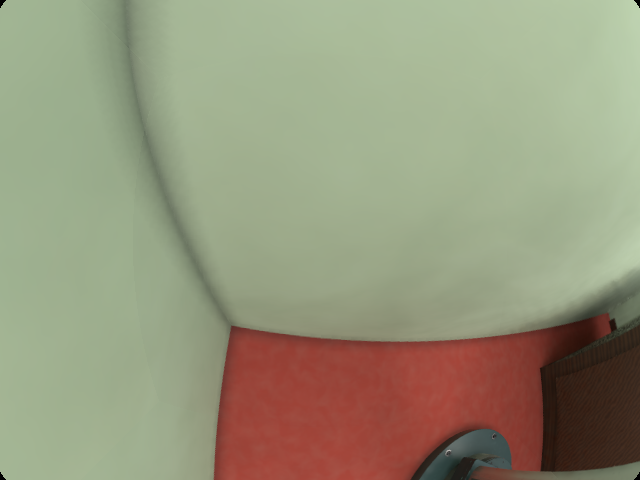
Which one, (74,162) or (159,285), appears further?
(159,285)

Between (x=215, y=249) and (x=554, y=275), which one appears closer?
(x=215, y=249)

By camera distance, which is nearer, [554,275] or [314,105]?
[314,105]

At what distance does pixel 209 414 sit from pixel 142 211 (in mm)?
525

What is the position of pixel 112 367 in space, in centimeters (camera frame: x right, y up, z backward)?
(-17.9, -11.0, -12.8)

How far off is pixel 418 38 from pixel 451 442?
3.232 feet

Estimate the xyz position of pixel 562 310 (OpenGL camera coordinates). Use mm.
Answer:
(1020, -297, -596)

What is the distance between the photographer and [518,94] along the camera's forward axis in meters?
0.106

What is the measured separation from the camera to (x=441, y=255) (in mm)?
283

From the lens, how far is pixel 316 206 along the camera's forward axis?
0.734 feet

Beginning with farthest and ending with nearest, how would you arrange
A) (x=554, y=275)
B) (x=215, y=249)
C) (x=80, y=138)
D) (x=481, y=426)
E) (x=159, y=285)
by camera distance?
(x=481, y=426), (x=554, y=275), (x=215, y=249), (x=159, y=285), (x=80, y=138)

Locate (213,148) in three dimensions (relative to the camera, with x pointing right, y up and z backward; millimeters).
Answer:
(-87, 74, -171)

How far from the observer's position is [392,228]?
0.244 m

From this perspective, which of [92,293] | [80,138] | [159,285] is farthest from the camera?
[159,285]

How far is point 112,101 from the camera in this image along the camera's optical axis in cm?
9.9

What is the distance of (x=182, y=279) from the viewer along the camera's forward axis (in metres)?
0.291

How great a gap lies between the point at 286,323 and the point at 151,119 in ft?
1.782

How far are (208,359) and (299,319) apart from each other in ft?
0.766

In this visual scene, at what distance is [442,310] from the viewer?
46.7cm

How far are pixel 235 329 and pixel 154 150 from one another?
0.627 metres

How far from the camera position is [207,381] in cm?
42.5

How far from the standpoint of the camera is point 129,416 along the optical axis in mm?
135

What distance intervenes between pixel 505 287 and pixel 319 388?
22.37 inches
